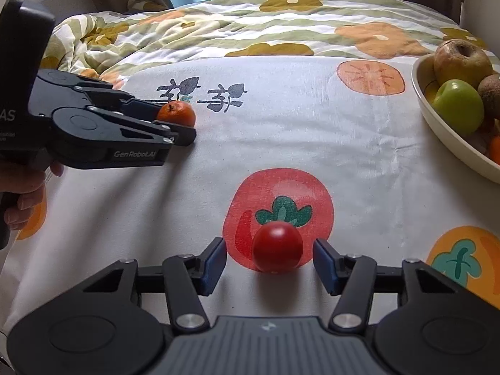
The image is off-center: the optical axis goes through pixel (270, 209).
<question>Give the 3D coordinates of the brownish apple relative to the camera origin, in mm, with the axis convention x forward, y right, z down.</question>
<answer>197, 193, -123</answer>
